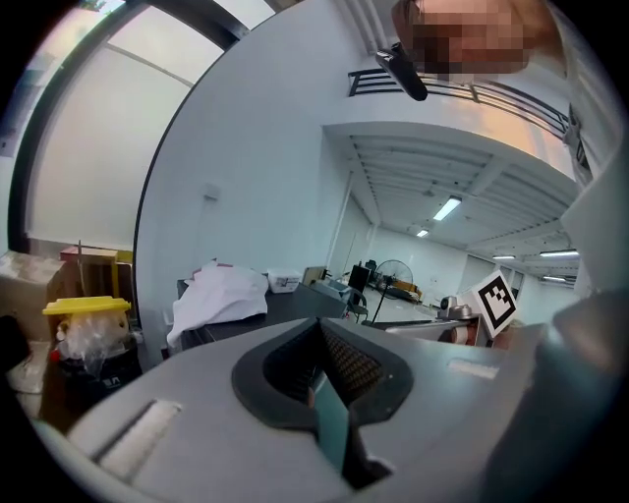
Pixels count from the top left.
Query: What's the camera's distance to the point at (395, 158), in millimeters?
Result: Depth: 1887 millimeters.
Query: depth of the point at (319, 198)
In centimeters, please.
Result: Depth: 178.0 centimeters.
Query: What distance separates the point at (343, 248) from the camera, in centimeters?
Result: Maybe 359.9 centimeters.
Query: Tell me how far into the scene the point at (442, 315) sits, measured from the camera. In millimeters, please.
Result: Estimated at 171 millimeters.
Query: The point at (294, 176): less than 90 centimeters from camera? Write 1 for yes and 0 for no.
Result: 0
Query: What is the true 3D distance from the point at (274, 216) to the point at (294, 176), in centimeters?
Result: Looks like 43.0 centimeters.
